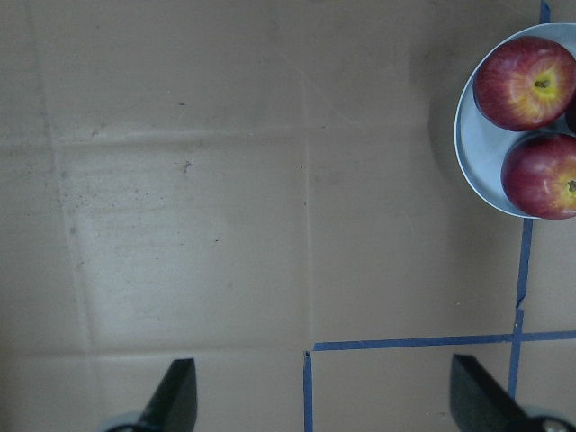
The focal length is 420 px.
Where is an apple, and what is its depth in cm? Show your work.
Location: (525, 83)
Edges: (524, 36), (524, 130)
Size in the image = 130 - 36 = 94 px
Actual size ≈ 7.7 cm
Depth = focal length · actual size / size in the image = 420 · 7.7 / 94 = 34.4 cm
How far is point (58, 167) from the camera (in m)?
0.41
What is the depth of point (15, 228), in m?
0.43
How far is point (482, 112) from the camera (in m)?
0.37
